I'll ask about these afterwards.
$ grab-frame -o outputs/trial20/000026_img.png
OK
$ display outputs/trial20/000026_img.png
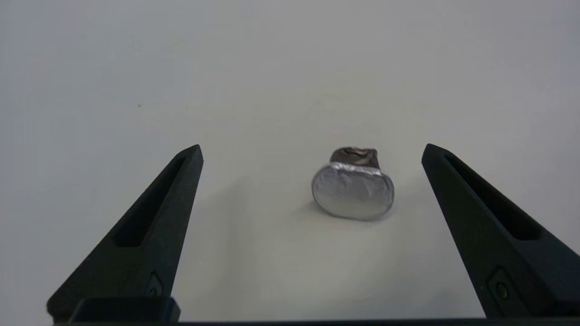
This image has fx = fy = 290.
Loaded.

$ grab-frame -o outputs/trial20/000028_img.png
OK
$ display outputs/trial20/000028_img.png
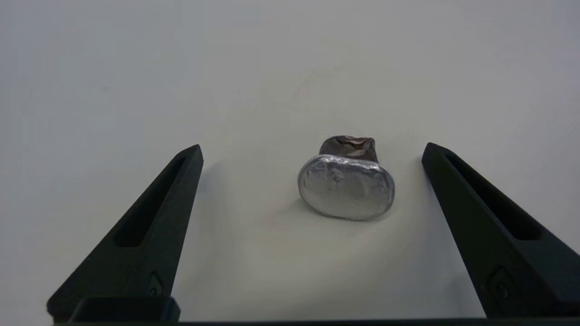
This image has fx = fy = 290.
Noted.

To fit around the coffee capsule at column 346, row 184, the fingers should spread 34 millimeters.
